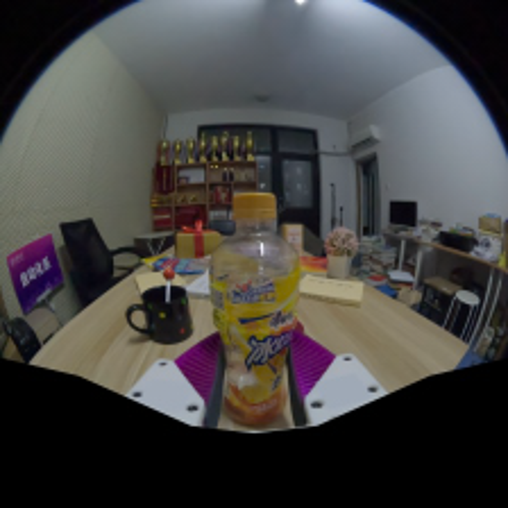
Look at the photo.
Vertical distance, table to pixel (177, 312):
5.7 cm.
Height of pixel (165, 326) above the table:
3.6 cm.
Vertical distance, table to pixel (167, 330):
2.8 cm.
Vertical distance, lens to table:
21.1 cm.
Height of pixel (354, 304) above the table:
0.0 cm.
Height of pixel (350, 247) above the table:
11.0 cm.
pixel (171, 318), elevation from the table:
5.0 cm.
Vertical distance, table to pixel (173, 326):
3.4 cm.
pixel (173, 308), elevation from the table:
6.6 cm.
